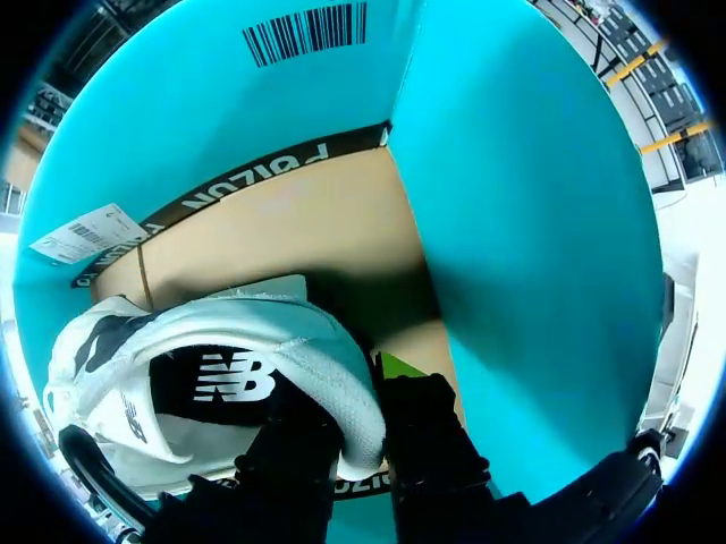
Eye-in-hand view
Can you tell if the teal wall seen at 522,205 is more than 0.1 meters away from the camera? Yes or no? -> No.
Guess how far the spot at pixel 522,388 is from the lens. (in m) -> 0.077
When you look at this picture and think about how far things are from the camera, which would you say is nearer, the spot at pixel 260,93 or the spot at pixel 403,190? -> spot at pixel 260,93
What depth does the camera see the spot at pixel 347,229 at? (in m) -> 0.164
